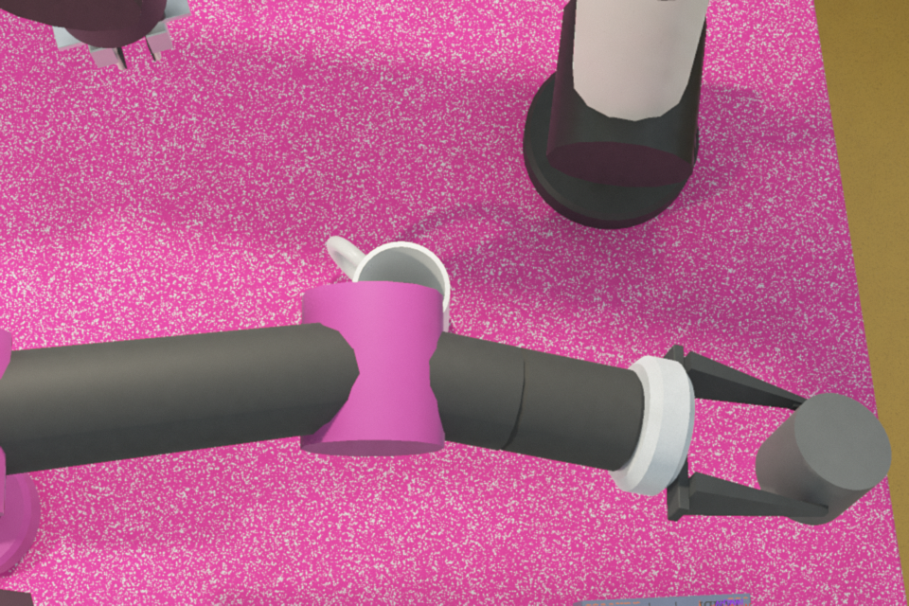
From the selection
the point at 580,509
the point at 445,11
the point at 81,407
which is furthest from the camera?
the point at 445,11

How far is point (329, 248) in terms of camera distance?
1123 mm

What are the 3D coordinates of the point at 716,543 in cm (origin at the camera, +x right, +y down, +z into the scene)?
(18.7, 17.1, 116.0)

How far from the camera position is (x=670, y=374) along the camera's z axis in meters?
0.818

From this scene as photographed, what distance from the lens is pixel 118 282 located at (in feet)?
3.920

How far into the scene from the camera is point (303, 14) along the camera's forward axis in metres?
1.239

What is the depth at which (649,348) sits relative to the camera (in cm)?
118.8

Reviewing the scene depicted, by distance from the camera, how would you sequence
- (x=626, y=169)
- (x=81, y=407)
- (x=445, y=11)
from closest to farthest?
(x=81, y=407)
(x=626, y=169)
(x=445, y=11)

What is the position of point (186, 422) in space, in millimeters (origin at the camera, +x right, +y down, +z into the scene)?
(-120, 53, 724)

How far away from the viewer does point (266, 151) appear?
3.991 ft

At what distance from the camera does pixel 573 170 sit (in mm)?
1106

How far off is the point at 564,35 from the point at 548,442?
14.81 inches

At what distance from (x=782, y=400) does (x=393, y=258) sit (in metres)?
0.339

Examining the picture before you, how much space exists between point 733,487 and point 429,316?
17.8 centimetres

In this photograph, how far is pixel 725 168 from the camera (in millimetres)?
1217

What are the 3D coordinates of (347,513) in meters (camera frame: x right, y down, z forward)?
(-0.077, 0.151, 1.162)

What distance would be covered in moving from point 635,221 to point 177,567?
41.3 centimetres

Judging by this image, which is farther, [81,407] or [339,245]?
[339,245]

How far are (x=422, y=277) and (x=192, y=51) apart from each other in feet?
0.840

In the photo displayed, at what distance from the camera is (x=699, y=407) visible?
3.871ft

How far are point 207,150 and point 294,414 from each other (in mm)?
502

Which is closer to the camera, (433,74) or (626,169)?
(626,169)
